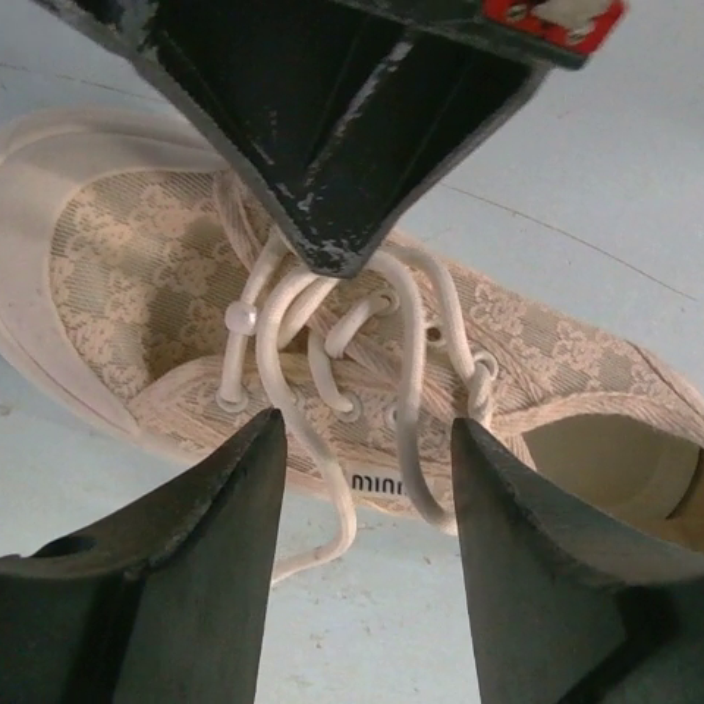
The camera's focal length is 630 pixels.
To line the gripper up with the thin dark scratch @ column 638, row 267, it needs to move 10.6cm right.
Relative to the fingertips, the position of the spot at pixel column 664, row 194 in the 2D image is higher.
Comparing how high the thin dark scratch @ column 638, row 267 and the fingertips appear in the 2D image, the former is higher.
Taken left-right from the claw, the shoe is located 6.4cm left.
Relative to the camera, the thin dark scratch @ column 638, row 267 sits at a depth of 24.4cm.
